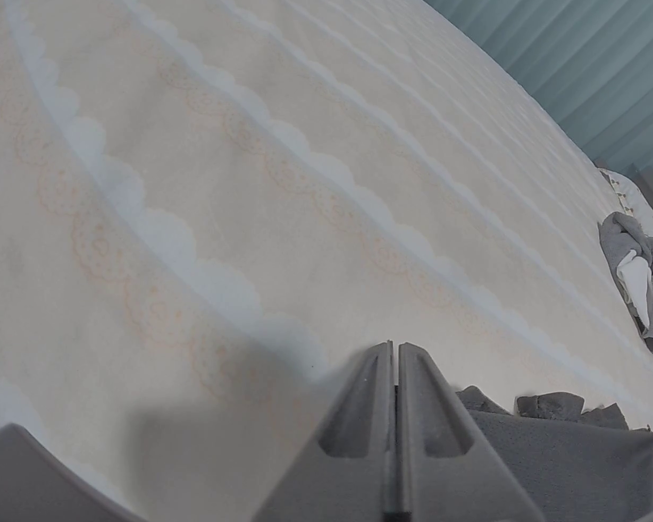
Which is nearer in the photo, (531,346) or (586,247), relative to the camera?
(531,346)

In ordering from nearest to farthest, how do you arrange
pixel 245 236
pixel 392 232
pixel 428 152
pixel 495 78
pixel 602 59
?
pixel 245 236, pixel 392 232, pixel 428 152, pixel 495 78, pixel 602 59

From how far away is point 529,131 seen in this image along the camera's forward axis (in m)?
0.39

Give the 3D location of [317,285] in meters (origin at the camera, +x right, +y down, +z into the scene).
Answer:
(-0.004, 0.010, 0.110)

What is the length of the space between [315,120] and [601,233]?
0.50 m

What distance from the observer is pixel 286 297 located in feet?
0.34

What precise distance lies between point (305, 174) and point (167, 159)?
6.1 cm

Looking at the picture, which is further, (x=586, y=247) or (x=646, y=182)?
(x=646, y=182)

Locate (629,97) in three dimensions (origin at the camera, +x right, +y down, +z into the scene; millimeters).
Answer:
(1464, -757, 667)

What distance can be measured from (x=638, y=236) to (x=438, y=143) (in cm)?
44.2

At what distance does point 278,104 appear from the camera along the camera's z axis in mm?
142

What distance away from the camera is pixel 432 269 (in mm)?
137

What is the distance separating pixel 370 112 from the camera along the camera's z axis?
175mm

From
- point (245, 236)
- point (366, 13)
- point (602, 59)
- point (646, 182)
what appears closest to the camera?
point (245, 236)

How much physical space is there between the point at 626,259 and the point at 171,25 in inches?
23.26

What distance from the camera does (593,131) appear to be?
0.90 m

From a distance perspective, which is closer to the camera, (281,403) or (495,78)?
(281,403)

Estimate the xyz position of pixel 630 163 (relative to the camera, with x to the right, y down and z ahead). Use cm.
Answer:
(170.8, -48.3, 89.5)

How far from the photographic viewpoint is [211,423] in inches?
3.06

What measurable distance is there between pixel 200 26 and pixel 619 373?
47.2 centimetres

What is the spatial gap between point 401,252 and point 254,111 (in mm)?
105

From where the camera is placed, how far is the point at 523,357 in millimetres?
136

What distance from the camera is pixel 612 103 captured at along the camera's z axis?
2.451 ft
